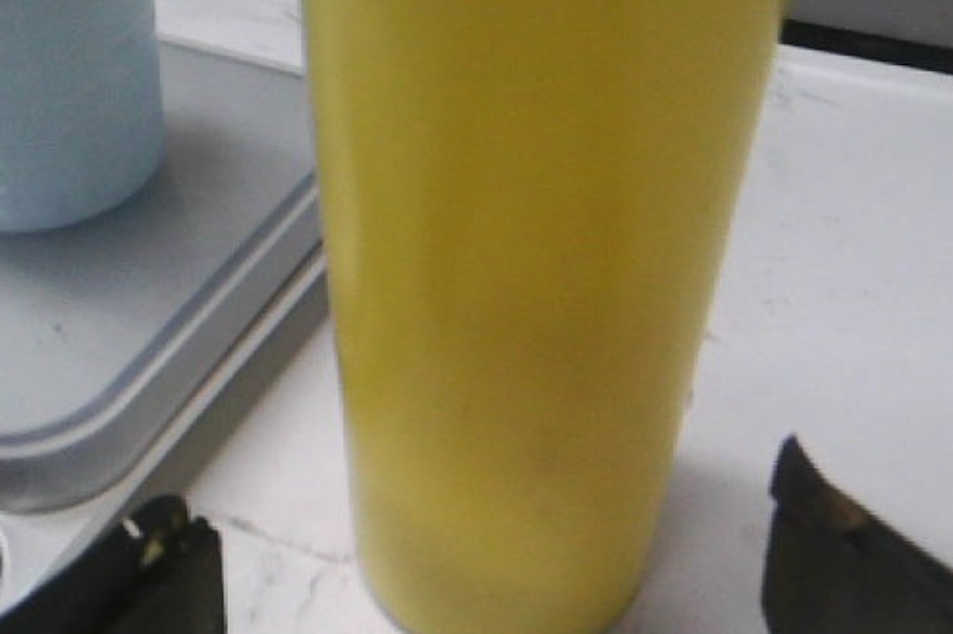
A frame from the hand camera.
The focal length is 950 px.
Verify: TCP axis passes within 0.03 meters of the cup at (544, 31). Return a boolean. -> False
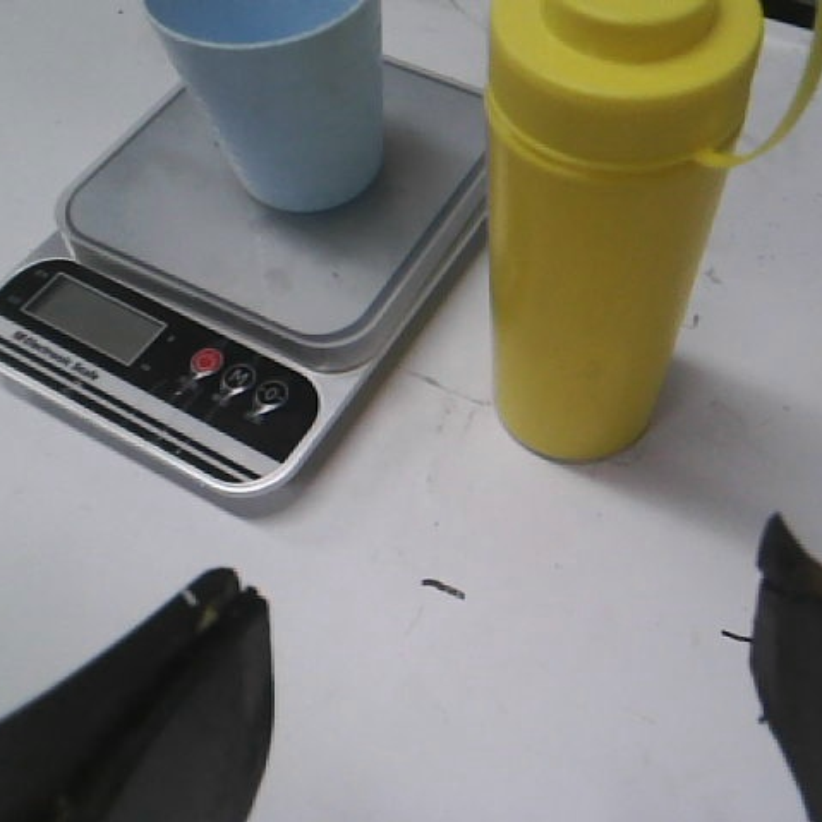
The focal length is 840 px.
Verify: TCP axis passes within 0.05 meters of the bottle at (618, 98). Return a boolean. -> False
